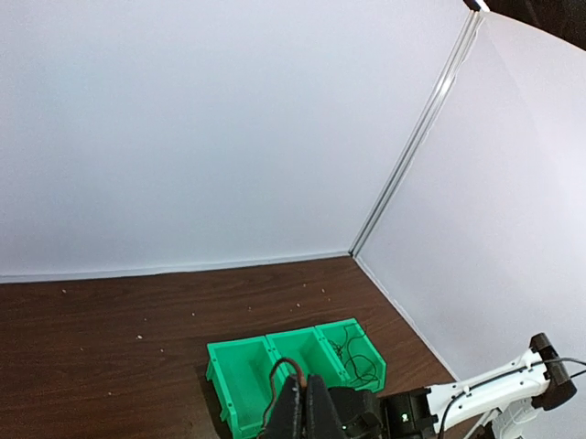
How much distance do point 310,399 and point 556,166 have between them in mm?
841

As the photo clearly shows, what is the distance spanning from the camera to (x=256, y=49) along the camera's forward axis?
527 mm

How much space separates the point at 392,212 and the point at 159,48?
0.843 meters

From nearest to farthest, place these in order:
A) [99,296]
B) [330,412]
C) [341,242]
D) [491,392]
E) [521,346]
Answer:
[330,412]
[491,392]
[99,296]
[521,346]
[341,242]

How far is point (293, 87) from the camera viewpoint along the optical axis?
621 millimetres

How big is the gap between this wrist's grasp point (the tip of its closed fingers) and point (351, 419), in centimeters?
30.9

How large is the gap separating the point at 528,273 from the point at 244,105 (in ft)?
2.640

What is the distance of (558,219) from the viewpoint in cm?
58.6

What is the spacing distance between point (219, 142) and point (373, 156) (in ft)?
1.546

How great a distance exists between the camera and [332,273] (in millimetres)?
971

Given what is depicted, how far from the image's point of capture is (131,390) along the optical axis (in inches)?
17.72

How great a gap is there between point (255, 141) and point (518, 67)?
29.43 inches

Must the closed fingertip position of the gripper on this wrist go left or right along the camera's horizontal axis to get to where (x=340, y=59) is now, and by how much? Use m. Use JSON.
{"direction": "right", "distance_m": 0.089}

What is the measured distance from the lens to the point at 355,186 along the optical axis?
36.44 inches

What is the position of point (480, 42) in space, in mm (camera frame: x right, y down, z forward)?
(541, -562, 704)

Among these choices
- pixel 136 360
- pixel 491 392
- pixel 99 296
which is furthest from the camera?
pixel 99 296

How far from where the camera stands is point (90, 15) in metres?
0.332

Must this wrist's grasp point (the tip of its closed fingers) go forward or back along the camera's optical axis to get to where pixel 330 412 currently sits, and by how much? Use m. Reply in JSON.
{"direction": "back", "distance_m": 0.024}

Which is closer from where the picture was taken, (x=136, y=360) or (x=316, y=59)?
(x=136, y=360)

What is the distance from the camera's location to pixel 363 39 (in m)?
0.618

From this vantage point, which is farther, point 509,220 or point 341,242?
point 341,242

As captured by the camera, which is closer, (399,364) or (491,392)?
(491,392)

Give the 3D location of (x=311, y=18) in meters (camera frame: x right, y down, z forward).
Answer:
(0.023, -0.431, 0.532)

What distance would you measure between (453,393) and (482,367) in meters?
0.529

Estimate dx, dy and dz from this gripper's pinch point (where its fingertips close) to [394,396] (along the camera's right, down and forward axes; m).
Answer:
(0.137, 0.194, 0.303)

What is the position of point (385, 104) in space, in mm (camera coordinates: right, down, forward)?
(232, -341, 779)

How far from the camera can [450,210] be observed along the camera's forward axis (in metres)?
0.841
